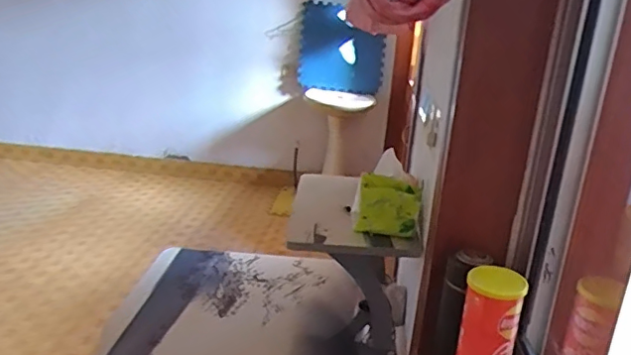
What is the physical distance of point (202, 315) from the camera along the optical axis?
116.8 cm

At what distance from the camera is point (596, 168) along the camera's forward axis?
2.401ft

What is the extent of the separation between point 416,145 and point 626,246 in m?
0.68

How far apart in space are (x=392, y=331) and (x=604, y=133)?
1.966 ft

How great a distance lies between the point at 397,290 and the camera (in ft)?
4.08

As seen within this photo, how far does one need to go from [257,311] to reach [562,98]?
0.79m

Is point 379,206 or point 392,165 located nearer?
point 379,206

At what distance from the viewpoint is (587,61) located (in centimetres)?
63.5

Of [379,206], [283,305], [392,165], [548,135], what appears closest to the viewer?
[548,135]

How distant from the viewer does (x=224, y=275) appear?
4.406ft

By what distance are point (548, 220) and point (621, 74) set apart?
21.5cm

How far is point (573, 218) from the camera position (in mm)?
736

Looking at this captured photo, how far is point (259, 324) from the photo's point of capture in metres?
1.17

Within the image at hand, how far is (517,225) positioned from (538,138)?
0.13 m

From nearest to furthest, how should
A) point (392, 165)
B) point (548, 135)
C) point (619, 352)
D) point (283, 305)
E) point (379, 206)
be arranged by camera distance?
point (548, 135), point (379, 206), point (392, 165), point (283, 305), point (619, 352)

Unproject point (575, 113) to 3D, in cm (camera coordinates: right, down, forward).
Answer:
(31.7, -7.9, 64.9)

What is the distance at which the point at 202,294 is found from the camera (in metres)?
1.24

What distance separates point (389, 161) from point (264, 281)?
0.44m

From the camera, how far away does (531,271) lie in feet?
2.35

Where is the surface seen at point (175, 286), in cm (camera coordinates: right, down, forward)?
(-30.7, 24.2, 127.0)

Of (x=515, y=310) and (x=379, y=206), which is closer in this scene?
(x=515, y=310)

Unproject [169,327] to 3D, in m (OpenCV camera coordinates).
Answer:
(-0.288, 0.300, 1.138)

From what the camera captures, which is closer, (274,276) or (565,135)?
(565,135)
